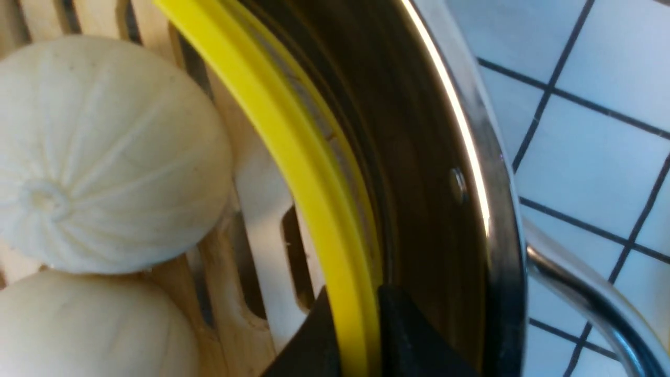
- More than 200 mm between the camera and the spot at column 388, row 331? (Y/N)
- N.
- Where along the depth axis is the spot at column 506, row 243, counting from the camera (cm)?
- 10.5 cm.
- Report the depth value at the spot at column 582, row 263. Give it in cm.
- 17.0 cm.
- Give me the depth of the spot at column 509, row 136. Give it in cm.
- 16.9 cm.
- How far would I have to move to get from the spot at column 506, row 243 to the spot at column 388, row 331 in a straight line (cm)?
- 3.3 cm.
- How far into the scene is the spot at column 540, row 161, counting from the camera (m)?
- 0.169 m.
